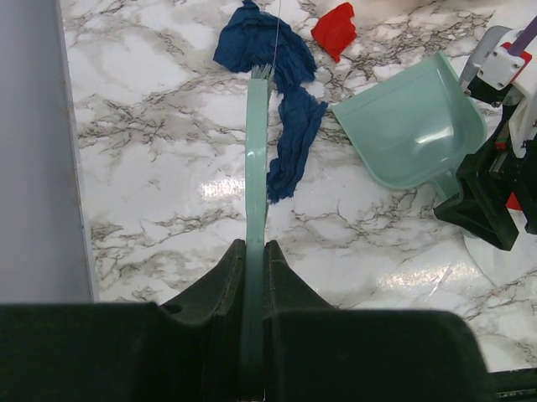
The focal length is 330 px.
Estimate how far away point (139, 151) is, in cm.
39.5
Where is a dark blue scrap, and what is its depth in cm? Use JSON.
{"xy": [247, 41], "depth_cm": 37.5}
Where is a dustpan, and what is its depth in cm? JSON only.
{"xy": [413, 126], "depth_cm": 38.5}
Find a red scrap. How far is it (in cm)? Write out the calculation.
Location: (334, 31)
Opposite edges: (322, 46), (351, 19)
Apparent size = √((351 - 322)² + (46 - 19)²) = 40 px
True size ≈ 4.6 cm
Depth = focal length · true size / apparent size = 330 · 4.6 / 40 = 37.9 cm
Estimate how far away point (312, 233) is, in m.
0.389
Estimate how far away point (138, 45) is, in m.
0.396
